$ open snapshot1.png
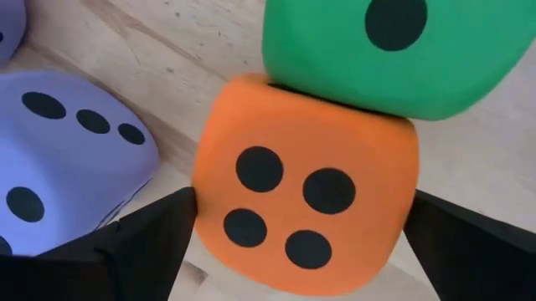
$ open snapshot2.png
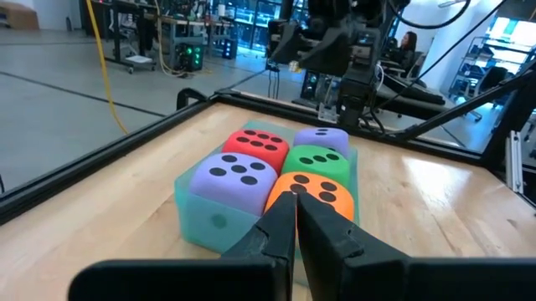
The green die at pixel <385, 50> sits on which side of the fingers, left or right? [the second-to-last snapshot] right
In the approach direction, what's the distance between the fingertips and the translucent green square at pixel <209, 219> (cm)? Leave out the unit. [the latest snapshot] 13.0
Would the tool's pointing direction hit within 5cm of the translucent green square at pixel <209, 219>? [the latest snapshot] no
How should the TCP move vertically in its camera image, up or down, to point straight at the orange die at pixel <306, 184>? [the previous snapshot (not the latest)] up
